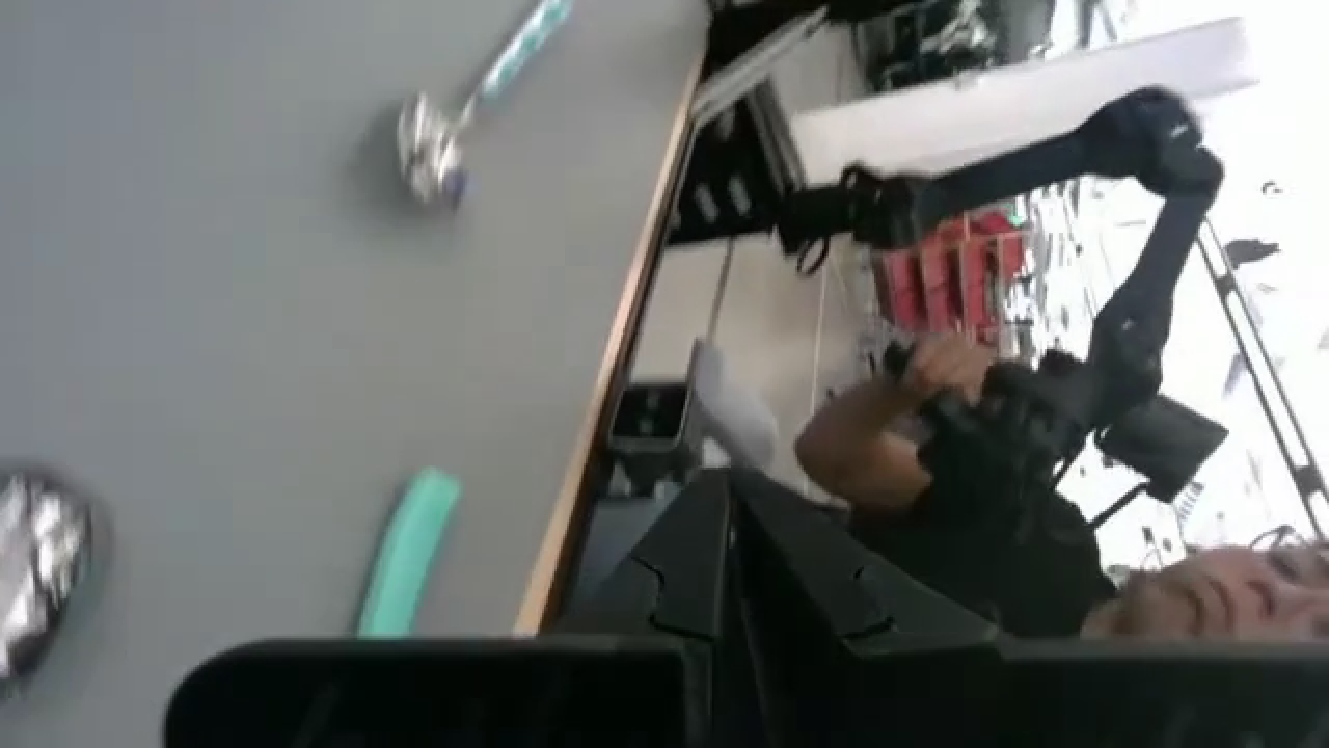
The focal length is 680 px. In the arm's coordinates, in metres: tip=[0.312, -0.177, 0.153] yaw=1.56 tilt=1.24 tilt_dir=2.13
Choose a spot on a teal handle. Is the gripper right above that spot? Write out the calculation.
Teal handle: pixel (405, 551)
Where the gripper would land: (130, 500)
Error right in the picture ≈ 0.084 m
Error up in the picture ≈ -0.017 m
Picture right, in the arm's axes = (cos(yaw), sin(yaw)) = (cos(1.56), sin(1.56)) = (0.011, 1.000)
Picture up, in the arm's axes = (-sin(yaw), cos(yaw)) = (-1.000, 0.011)
Move = error right × picture right + error up × picture up = 0.084 × (0.011, 1.000) + (-0.017) × (-1.000, 0.011) = (0.018, 0.084) m
Goal = tip + move = (0.312, -0.177) + (0.018, 0.084) = (0.330, -0.093) m
Length of the move = √(0.018² + 0.084²) = 0.086 m
Lined up (within 0.02 m)? 0.086 ≥ 0.02, so no
